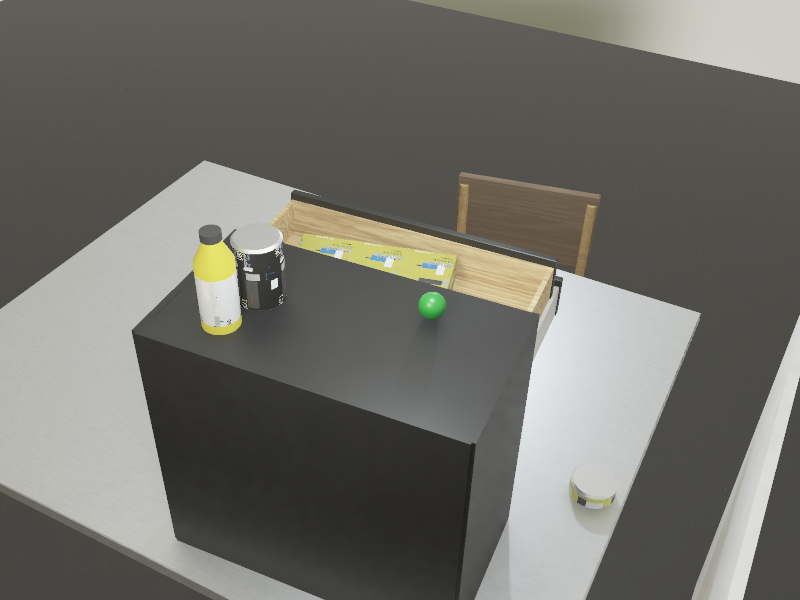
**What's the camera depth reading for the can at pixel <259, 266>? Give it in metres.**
Roughly 1.28 metres.

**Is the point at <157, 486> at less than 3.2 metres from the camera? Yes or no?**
Yes.

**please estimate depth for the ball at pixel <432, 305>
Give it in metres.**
1.30 metres, roughly.

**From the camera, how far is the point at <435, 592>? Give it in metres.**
About 1.36 metres.

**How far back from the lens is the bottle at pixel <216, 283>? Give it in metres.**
The depth is 1.24 metres.

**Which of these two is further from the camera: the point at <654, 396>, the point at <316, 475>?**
The point at <654, 396> is further.

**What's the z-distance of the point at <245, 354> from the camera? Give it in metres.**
The point at <245, 354> sits about 1.26 metres away.

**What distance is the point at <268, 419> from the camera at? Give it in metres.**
I'd say 1.28 metres.

